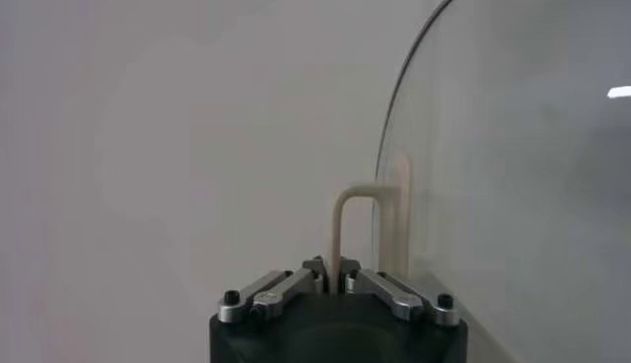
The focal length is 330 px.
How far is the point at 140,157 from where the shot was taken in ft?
1.87

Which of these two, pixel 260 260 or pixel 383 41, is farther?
pixel 260 260

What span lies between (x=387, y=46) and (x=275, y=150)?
0.851 ft

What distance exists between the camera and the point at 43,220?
23.11 inches

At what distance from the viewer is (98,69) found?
0.55 m

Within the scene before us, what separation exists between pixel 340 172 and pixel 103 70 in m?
0.44

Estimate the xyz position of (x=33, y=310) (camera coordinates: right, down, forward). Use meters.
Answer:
(-0.544, 0.243, 0.616)

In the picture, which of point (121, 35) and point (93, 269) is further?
point (93, 269)

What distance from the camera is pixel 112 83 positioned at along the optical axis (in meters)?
0.55

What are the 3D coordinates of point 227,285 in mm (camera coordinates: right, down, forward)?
(-171, 194, 614)

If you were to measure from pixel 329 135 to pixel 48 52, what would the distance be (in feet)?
1.62

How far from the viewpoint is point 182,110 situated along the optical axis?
55.8 cm

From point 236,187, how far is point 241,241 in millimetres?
100

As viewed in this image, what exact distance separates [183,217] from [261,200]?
14.7 centimetres

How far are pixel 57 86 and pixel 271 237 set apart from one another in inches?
17.69

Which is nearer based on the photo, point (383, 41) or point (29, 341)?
point (383, 41)

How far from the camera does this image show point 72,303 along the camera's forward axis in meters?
0.61

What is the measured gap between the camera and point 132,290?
0.61 m

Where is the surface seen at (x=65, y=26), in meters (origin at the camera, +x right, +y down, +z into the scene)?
(-0.417, -0.259, 0.532)

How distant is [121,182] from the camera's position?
0.58 m

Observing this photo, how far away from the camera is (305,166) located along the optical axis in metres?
0.58
